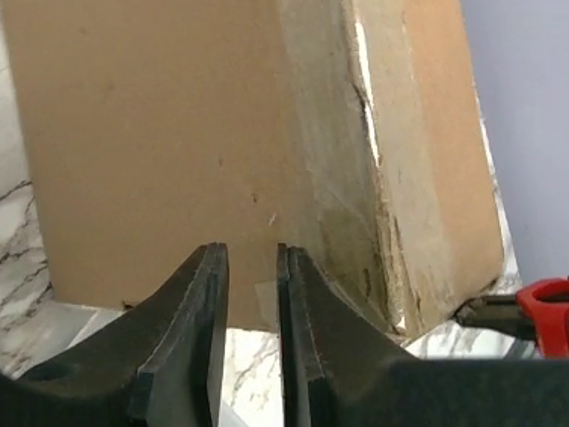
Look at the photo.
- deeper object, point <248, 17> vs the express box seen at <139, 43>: The express box seen at <139, 43>.
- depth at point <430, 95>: 15.7 centimetres.
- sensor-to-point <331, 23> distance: 13.4 centimetres.
